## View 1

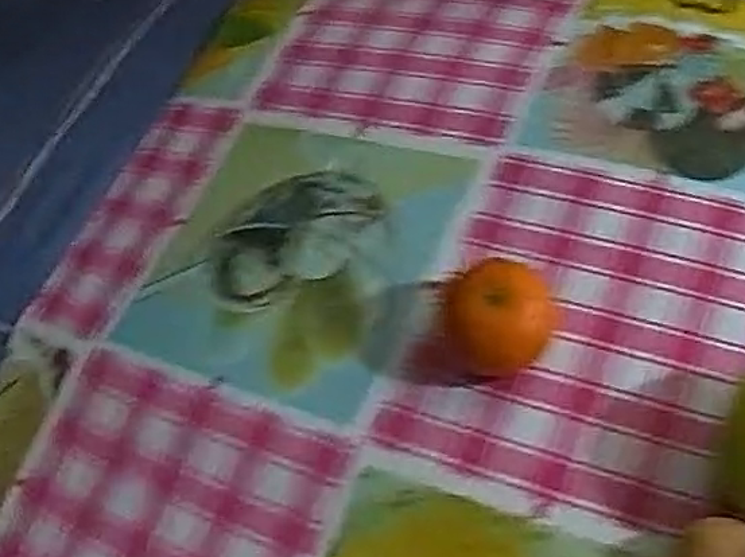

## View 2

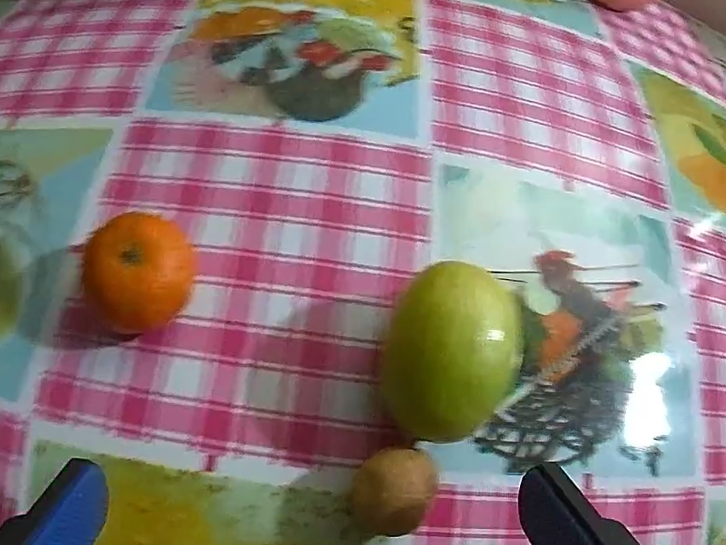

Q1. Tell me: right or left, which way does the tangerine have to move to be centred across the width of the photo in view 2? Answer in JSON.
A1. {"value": "right"}

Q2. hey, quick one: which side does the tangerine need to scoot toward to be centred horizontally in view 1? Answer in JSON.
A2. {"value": "left"}

